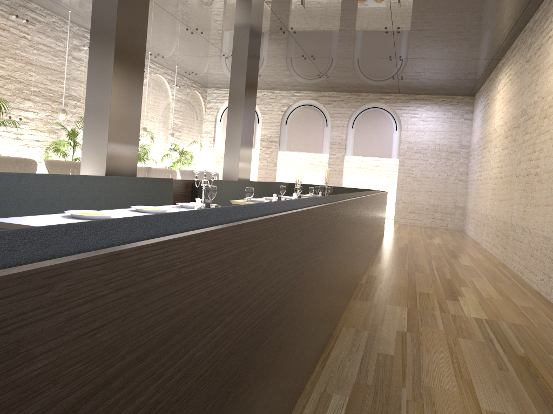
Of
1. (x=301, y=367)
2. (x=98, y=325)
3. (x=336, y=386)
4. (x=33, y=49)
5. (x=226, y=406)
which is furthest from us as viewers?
(x=33, y=49)

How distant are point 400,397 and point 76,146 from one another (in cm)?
793

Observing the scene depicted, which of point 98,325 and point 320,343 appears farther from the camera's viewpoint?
point 320,343

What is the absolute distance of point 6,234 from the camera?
77 centimetres

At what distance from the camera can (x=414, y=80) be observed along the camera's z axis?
12288mm

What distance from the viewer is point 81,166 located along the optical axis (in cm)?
513

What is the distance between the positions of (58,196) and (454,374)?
3107 millimetres

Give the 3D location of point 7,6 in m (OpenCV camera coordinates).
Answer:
(-4.46, -3.00, 7.94)

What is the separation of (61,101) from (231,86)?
337 centimetres

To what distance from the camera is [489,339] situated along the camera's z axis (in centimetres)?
369

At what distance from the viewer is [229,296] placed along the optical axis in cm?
131

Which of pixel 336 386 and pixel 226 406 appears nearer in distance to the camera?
pixel 226 406

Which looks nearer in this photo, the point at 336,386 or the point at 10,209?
the point at 336,386

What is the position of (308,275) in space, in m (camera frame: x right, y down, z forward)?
(0.16, 0.44, 2.39)

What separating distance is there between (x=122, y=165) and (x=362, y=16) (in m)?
4.77

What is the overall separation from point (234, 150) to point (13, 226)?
650 centimetres

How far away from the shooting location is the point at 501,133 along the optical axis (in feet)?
29.5

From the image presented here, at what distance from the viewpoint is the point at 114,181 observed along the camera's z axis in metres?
4.45

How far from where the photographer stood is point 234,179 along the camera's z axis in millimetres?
8980

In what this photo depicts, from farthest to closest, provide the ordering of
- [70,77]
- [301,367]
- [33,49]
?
[70,77]
[33,49]
[301,367]

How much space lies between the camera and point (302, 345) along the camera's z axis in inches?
94.3

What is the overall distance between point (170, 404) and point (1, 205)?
109 inches

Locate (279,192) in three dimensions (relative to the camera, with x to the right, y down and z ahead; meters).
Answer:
(0.06, 0.12, 10.12)
